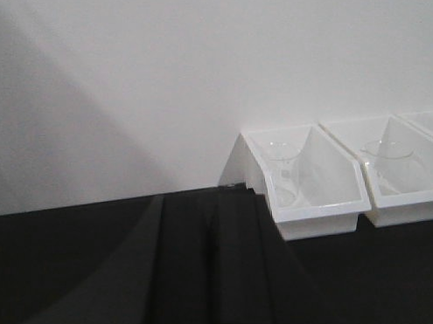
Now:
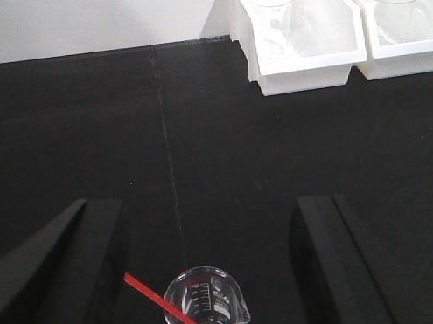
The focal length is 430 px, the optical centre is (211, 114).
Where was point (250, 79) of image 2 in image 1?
hidden
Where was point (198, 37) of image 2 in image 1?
[216, 184]
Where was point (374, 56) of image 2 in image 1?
[378, 205]
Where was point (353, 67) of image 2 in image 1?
[360, 215]
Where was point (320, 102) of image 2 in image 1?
[332, 249]
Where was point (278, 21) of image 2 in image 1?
[288, 172]
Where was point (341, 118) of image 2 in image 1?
[353, 265]
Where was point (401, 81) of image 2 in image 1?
[407, 229]
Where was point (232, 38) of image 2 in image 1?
[247, 186]
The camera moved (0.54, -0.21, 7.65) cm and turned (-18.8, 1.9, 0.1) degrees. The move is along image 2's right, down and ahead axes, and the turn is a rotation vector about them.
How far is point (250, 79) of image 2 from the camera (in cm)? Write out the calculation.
Same point in image 1: hidden, so can't triangulate
Estimated depth ≈ 66.5 cm
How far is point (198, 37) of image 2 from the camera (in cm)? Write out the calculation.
Same point in image 1: (216, 184)
Lens distortion: small
Corrected for the turn = (216, 184) rotated by (18.8, -1.9, -0.1) degrees = (202, 42)
Disparity in y = 42 - 37 = 5 px, too small to triangulate
Estimated depth ≈ 79.1 cm
